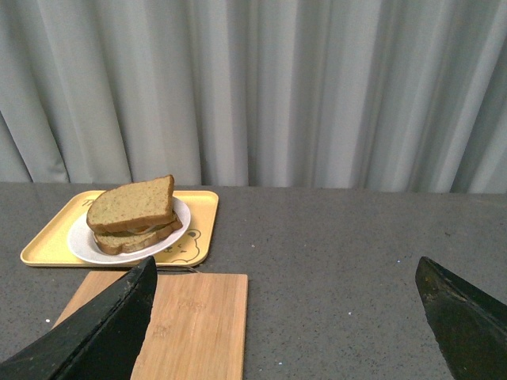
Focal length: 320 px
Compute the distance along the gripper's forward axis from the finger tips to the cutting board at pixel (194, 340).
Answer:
15.7 cm more.
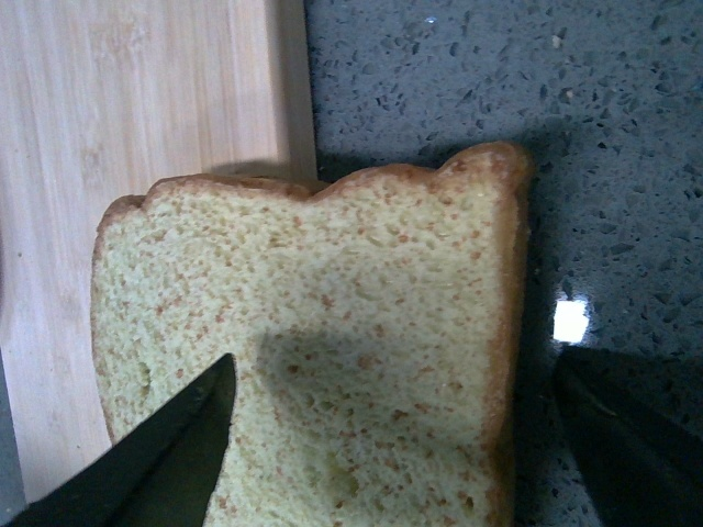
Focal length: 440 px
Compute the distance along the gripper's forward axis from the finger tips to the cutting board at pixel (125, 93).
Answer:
8.5 cm more.
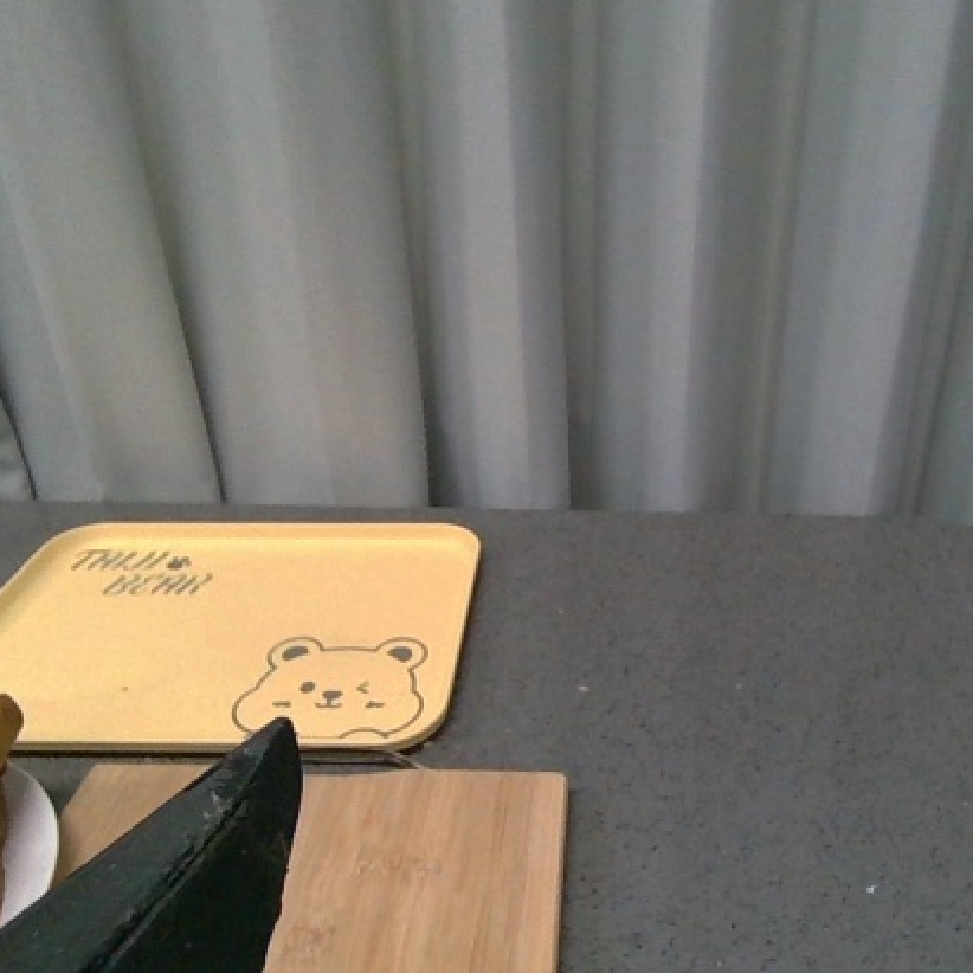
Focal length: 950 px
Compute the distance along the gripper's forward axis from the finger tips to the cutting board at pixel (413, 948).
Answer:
16.7 cm more.
